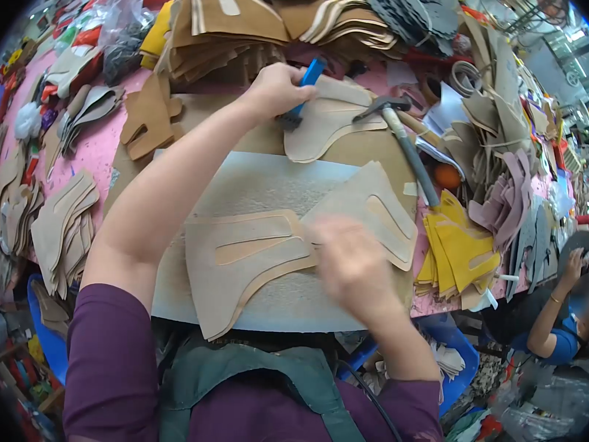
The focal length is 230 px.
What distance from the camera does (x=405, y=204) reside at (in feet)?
1.207

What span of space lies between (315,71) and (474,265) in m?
0.455

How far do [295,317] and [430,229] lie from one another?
0.917 ft

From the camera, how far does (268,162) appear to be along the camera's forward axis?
1.014ft

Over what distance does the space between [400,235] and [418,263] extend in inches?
4.32

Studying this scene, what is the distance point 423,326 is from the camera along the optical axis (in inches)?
21.71

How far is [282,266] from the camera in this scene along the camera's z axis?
307 mm

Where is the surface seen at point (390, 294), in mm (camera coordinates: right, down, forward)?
(111, 85, 237)

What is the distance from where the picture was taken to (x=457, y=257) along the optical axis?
348 mm

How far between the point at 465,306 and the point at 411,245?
253 millimetres

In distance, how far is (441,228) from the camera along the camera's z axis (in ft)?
1.155

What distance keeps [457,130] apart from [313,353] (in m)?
0.488

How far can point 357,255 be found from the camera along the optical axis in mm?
234

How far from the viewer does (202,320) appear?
289 millimetres

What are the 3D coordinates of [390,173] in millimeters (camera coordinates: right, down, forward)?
(166, -83, 364)

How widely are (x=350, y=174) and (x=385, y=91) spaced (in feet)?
0.850

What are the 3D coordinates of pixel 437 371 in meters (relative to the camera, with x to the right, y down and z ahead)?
(0.225, 0.238, 0.245)

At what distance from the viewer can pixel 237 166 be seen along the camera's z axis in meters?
0.305
